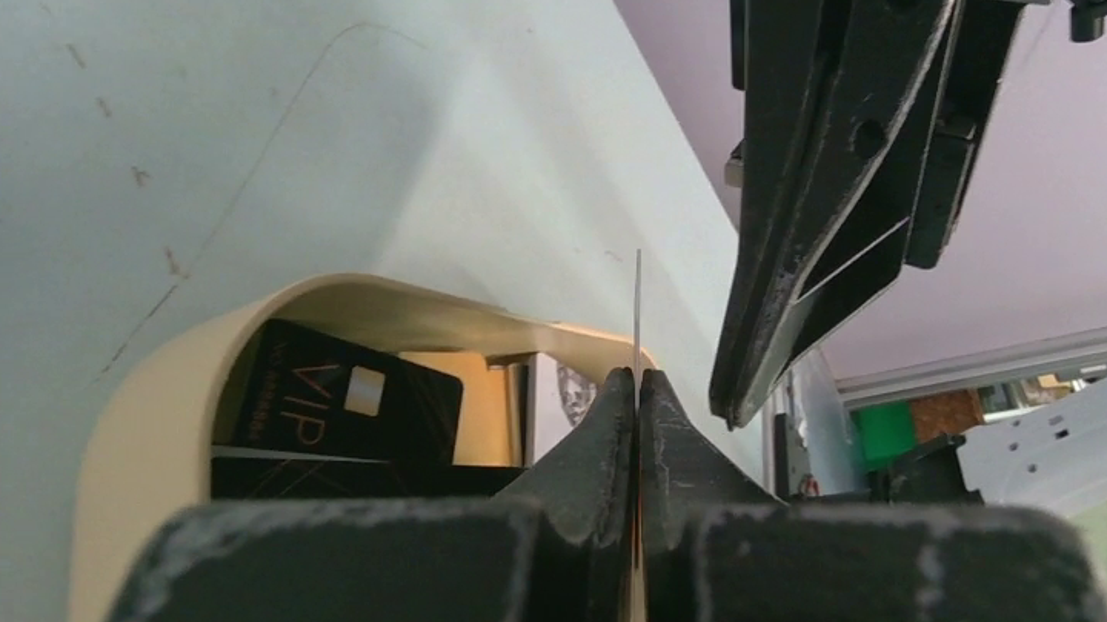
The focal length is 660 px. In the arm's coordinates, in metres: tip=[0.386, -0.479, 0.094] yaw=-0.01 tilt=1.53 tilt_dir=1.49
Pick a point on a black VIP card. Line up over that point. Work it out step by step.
Black VIP card: at (340, 401)
Spot straight below the gripper: (444, 430)
Error right in the picture ≈ -0.028 m
Error up in the picture ≈ -0.002 m
Picture right, in the arm's axes = (cos(yaw), sin(yaw)) = (cos(-0.01), sin(-0.01)) = (1.000, -0.010)
Picture up, in the arm's axes = (-sin(yaw), cos(yaw)) = (0.010, 1.000)
Move = error right * picture right + error up * picture up = -0.028 * (1.000, -0.010) + (-0.002) * (0.010, 1.000) = (-0.028, -0.002) m
Target = tip + move = (0.386, -0.479) + (-0.028, -0.002) = (0.358, -0.481) m
Length of the move = sqrt((-0.028)^2 + (-0.002)^2) = 0.028 m
Lined up already (within 0.02 m)? 0.028 >= 0.02, so no
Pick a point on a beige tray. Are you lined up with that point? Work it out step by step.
Beige tray: at (145, 481)
Spot straight below the gripper: (444, 430)
Error right in the picture ≈ -0.064 m
Error up in the picture ≈ -0.035 m
Picture right, in the arm's axes = (cos(yaw), sin(yaw)) = (cos(-0.01), sin(-0.01)) = (1.000, -0.010)
Picture up, in the arm's axes = (-sin(yaw), cos(yaw)) = (0.010, 1.000)
Move = error right * picture right + error up * picture up = -0.064 * (1.000, -0.010) + (-0.035) * (0.010, 1.000) = (-0.064, -0.034) m
Target = tip + move = (0.386, -0.479) + (-0.064, -0.034) = (0.322, -0.513) m
Length of the move = sqrt((-0.064)^2 + (-0.034)^2) = 0.072 m
Lined up (within 0.02 m)? 0.072 >= 0.02, so no
